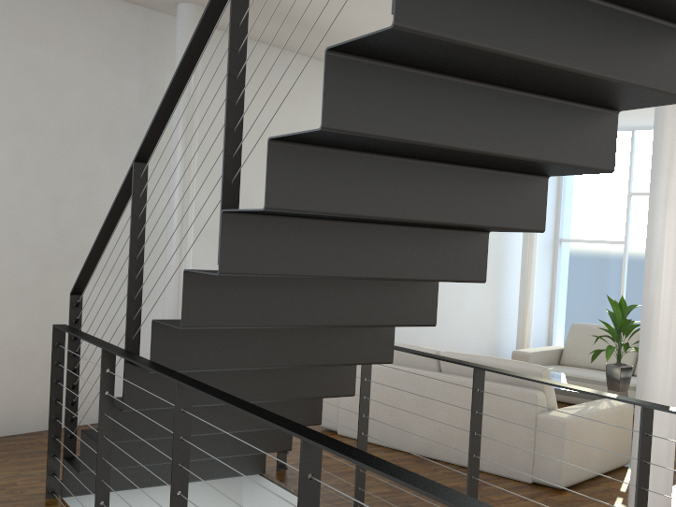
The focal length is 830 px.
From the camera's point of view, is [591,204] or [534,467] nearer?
[534,467]

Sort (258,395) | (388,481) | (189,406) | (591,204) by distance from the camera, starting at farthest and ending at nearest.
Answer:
(591,204)
(388,481)
(258,395)
(189,406)

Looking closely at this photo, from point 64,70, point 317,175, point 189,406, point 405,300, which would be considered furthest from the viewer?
point 64,70

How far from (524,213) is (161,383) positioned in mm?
1362

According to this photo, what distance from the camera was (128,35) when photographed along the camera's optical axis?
4.85 m

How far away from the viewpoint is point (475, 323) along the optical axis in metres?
7.66

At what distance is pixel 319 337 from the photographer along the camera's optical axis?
2.89 m

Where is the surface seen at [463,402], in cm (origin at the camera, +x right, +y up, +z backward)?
(64, -76, -416)

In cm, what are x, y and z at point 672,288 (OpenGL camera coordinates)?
(117, -12, -285)

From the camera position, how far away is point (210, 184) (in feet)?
17.5

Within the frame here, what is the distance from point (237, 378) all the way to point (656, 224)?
1.59 m

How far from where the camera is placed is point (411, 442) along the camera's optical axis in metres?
4.38

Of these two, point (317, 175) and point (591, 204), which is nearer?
point (317, 175)

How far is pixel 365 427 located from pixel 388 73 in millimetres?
1902

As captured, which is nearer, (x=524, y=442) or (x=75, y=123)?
(x=524, y=442)

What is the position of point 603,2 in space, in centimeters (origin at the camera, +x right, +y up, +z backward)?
(59, 55, -181)

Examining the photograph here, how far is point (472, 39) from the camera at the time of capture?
1626mm

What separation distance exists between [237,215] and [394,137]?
1.78 ft

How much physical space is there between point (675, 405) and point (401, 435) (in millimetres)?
1837

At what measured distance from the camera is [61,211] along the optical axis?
15.0 ft

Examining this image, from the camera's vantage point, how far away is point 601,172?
223cm

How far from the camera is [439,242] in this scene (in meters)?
2.54

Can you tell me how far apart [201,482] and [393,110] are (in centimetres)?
270
